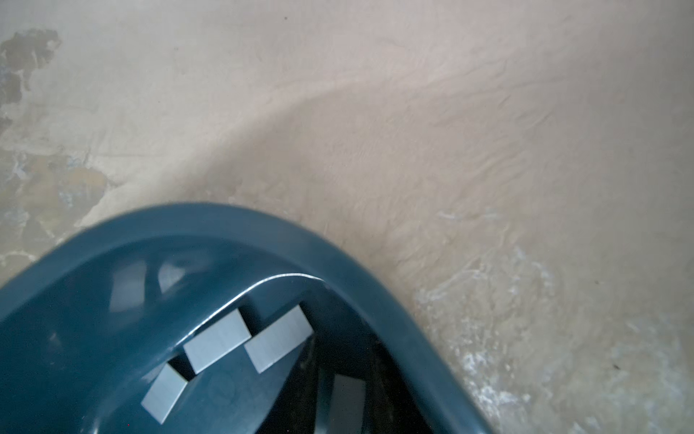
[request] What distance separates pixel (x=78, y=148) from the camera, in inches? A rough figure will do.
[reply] Somewhere near 5 inches.
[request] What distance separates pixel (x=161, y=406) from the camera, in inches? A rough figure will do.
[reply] Somewhere near 4 inches.
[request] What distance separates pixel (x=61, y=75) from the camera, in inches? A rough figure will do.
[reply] Somewhere near 5 inches.
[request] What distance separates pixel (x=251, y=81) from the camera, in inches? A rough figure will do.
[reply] Somewhere near 5 inches.
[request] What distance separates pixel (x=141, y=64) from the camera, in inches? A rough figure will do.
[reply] Somewhere near 5 inches.
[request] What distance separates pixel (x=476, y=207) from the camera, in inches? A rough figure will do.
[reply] Somewhere near 4 inches.
